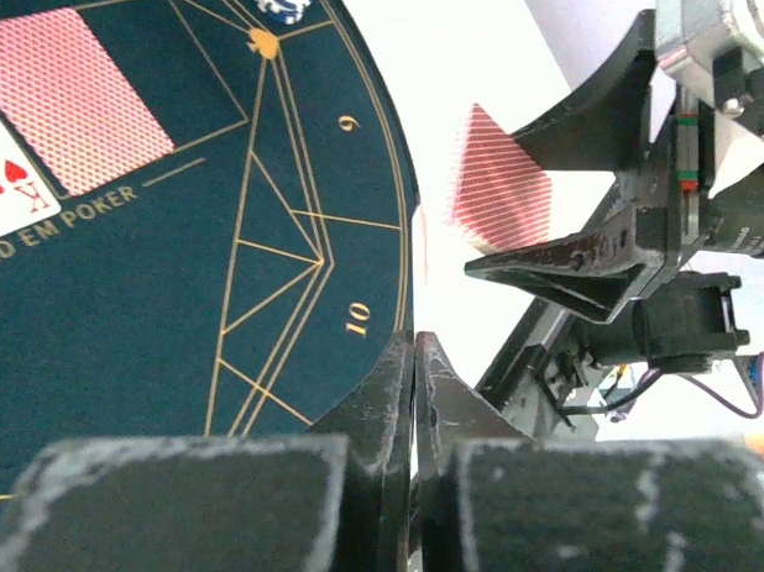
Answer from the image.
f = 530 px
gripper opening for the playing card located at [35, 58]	6 centimeters
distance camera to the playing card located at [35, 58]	27 centimeters
